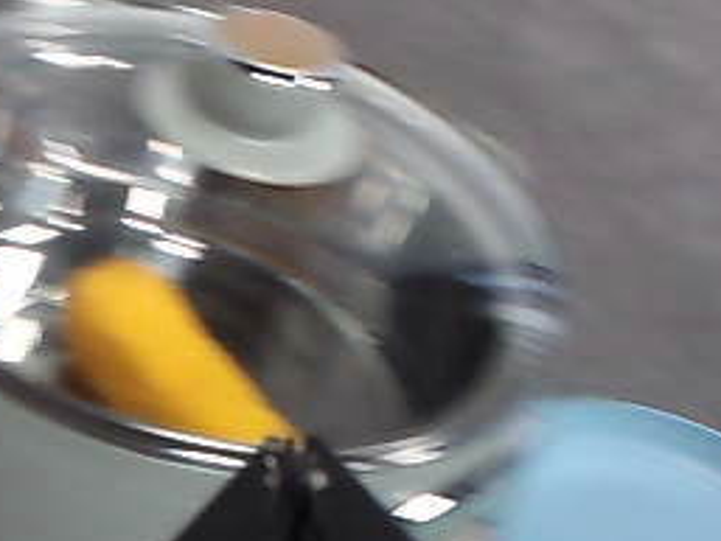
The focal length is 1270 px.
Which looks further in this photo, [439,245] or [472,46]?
[472,46]

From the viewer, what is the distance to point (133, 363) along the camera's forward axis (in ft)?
1.36

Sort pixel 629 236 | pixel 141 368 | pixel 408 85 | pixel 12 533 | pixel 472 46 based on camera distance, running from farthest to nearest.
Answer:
pixel 472 46 > pixel 408 85 > pixel 629 236 > pixel 141 368 > pixel 12 533

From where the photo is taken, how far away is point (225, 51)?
36.9cm

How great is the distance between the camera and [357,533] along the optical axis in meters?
0.11

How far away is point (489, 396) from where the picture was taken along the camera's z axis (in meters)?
0.38

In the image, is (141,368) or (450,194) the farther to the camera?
(450,194)

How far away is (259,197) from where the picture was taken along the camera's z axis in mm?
387

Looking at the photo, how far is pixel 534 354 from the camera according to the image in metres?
0.40

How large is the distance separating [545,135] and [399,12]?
15.8 cm

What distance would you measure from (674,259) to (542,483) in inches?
9.46

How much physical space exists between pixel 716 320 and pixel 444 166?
276 millimetres

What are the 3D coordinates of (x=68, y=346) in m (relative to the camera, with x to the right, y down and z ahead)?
(-0.100, 0.026, 0.435)

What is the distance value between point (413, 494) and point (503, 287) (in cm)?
12.0

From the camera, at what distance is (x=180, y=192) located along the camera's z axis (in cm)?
39.8

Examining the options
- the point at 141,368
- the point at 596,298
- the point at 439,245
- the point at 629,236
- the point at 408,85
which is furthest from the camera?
the point at 408,85

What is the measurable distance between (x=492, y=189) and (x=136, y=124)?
0.469 feet

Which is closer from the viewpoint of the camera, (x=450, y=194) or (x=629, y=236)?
(x=450, y=194)

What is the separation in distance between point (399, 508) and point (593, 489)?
234mm

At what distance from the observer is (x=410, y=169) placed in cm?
48.7

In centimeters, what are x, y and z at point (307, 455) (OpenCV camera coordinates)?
(-0.5, 1.8, 12.8)

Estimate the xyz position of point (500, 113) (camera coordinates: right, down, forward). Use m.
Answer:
(0.090, -0.101, 0.822)

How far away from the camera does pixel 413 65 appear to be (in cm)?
84.1
